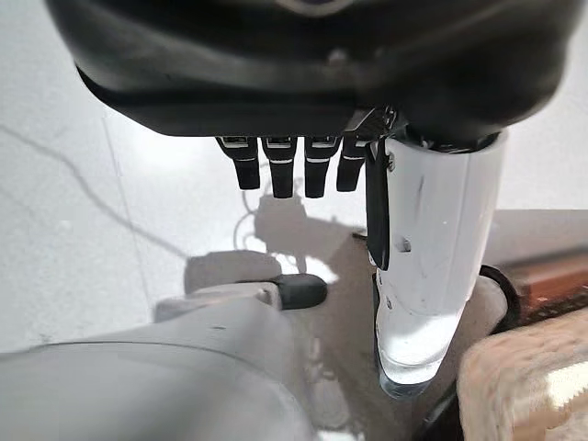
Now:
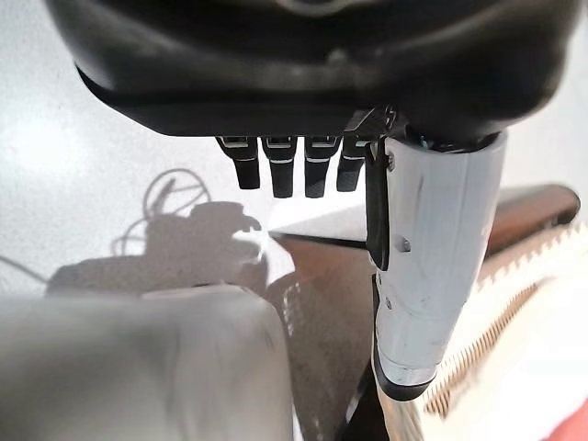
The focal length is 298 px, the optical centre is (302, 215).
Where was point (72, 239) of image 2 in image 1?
[193, 227]
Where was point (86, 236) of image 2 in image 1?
[204, 226]
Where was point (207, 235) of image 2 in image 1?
[298, 232]
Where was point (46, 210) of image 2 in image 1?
[176, 203]
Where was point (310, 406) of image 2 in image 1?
[385, 406]
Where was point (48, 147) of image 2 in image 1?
[179, 151]
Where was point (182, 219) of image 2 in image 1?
[278, 215]
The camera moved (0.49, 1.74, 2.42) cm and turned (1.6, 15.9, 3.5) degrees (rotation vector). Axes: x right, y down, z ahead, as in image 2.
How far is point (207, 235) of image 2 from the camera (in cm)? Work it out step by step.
Same point in image 1: (298, 232)
Lens distortion: small
With the camera's turn undone = (298, 232) rotated by (-1.6, -15.9, -3.5) degrees = (214, 244)
Shift in y = 244 − 235 = 9 px, too small to triangulate
Depth by eye ≈ 49.5 cm
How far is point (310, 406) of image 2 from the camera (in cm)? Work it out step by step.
Same point in image 1: (385, 406)
Lens distortion: small
With the camera's turn undone = (385, 406) rotated by (-1.6, -15.9, -3.5) degrees = (312, 407)
Shift in x = 312 − 310 = 2 px, too small to triangulate
Depth by eye ≈ 50.2 cm
